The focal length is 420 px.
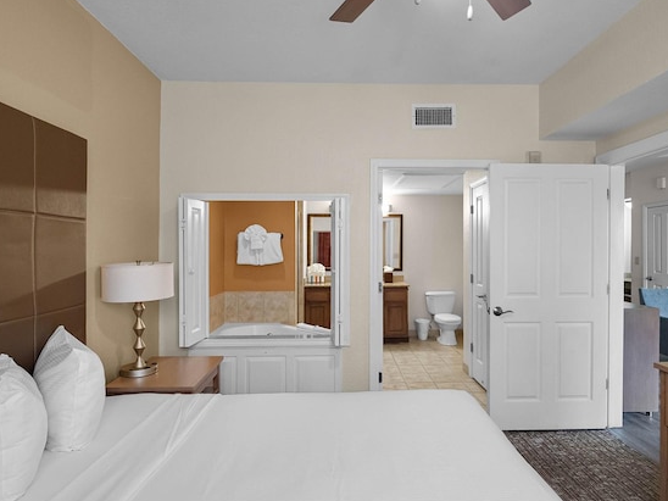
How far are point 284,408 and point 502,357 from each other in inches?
77.1

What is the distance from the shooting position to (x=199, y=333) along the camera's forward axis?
339 centimetres

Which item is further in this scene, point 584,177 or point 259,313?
point 259,313

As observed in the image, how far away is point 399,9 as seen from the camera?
2.34 m

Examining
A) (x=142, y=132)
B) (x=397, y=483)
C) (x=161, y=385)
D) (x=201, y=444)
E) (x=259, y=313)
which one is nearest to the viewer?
(x=397, y=483)

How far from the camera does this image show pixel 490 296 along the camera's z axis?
3188 millimetres

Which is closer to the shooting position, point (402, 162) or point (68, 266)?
point (68, 266)

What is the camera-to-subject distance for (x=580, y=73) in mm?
2805

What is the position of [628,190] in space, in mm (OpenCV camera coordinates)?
(4433, -897, 6141)

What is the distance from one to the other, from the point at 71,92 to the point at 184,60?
96cm

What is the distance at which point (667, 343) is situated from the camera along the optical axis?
4.18 metres

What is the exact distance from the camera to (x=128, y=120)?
2.89 m

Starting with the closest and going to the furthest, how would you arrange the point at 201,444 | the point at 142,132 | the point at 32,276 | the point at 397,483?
the point at 397,483, the point at 201,444, the point at 32,276, the point at 142,132

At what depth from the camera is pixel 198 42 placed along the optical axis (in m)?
2.78

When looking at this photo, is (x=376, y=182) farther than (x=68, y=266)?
Yes

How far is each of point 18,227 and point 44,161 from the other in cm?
36

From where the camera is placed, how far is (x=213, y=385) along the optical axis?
9.56ft

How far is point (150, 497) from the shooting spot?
49.2 inches

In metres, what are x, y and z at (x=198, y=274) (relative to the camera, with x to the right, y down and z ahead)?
(-1.08, 0.20, 3.40)

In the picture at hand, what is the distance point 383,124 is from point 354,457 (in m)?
2.61

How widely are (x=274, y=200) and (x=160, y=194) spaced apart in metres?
0.90

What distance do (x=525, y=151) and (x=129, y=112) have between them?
118 inches

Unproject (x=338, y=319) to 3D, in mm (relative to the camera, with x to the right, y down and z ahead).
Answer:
(37, 543, 3272)
